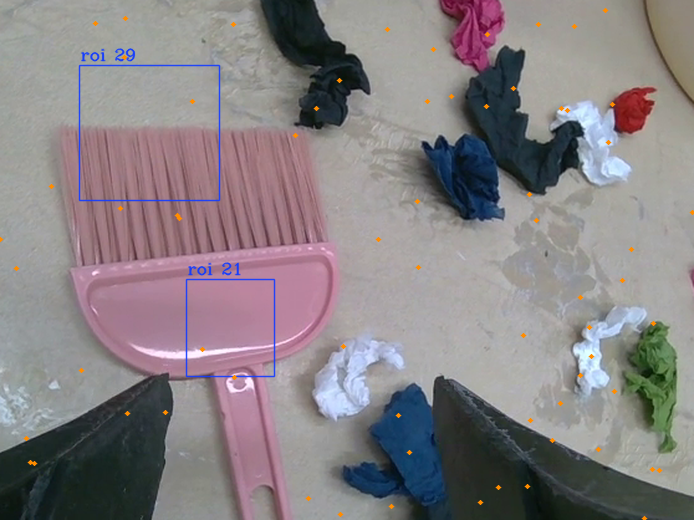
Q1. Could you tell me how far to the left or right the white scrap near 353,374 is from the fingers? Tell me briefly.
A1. Maybe 1.9 cm right.

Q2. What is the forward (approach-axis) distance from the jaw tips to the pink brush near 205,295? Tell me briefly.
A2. Around 8.3 cm to go.

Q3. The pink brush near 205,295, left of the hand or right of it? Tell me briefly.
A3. The answer is left.

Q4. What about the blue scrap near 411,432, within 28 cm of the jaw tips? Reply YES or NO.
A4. YES

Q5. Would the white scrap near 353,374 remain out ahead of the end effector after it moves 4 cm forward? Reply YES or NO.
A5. YES

